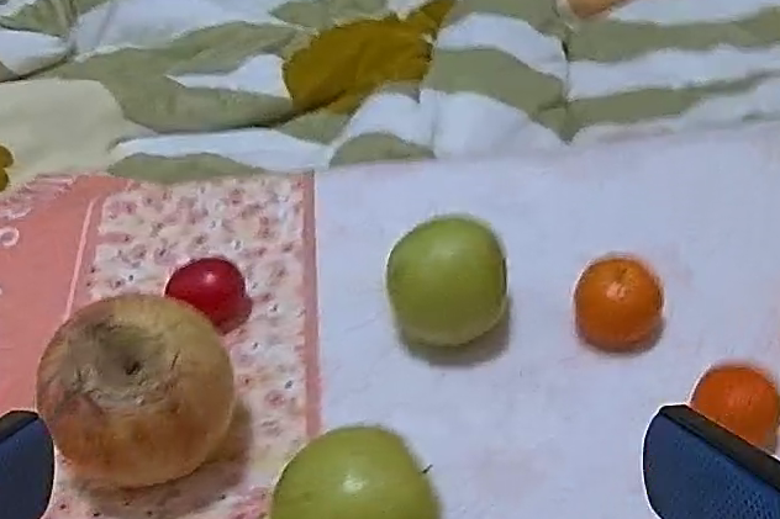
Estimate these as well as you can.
Prompt: Hauling the green apple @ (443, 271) over to the small red fruit @ (224, 287), which side of the green apple is the trailing side, left or right?
Response: Right.

Prompt: Should someone behind the camera, looking the same way, grab the small red fruit @ (224, 287) with their left or right hand if they want to reach across their body?
Response: Right.

